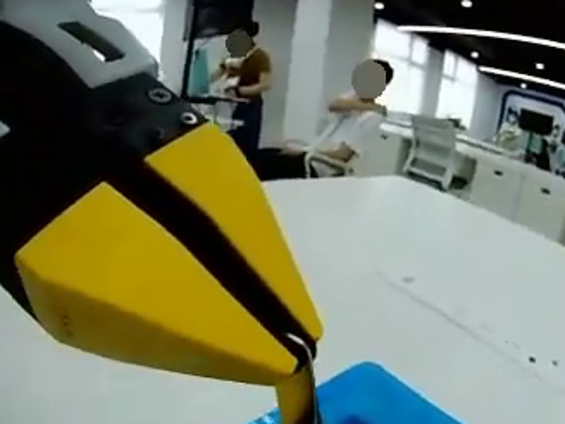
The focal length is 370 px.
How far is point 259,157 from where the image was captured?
226.0cm

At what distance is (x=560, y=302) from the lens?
1.453ft

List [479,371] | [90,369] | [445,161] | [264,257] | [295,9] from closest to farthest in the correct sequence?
[264,257], [90,369], [479,371], [445,161], [295,9]

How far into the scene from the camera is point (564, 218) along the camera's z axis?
74.08 inches

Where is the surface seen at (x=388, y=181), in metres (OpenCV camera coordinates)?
(0.308, -0.092, 1.028)

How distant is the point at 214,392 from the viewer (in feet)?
0.860

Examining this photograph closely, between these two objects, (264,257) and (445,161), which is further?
(445,161)

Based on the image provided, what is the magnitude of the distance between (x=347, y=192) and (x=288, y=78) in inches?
154.27

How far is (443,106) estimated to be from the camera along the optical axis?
5411 millimetres

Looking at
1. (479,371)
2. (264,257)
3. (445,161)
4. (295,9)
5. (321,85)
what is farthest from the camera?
(295,9)

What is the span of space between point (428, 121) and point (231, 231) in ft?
9.658

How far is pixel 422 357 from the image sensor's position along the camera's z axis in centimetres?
32.1

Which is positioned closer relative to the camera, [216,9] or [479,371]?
[479,371]

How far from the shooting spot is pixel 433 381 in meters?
0.288

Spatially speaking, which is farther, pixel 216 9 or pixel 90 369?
pixel 216 9

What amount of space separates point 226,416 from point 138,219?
24.2cm

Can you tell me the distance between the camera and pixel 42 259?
4.1 cm

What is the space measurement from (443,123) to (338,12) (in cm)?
179.6

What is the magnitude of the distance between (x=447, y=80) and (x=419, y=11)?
1.598 metres

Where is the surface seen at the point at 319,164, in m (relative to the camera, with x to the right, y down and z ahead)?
(0.208, -0.271, 2.046)

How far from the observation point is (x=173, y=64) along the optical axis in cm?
386.2

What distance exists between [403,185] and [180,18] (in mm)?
3832

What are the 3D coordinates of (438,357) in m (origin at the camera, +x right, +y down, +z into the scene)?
(0.157, 0.145, 0.321)
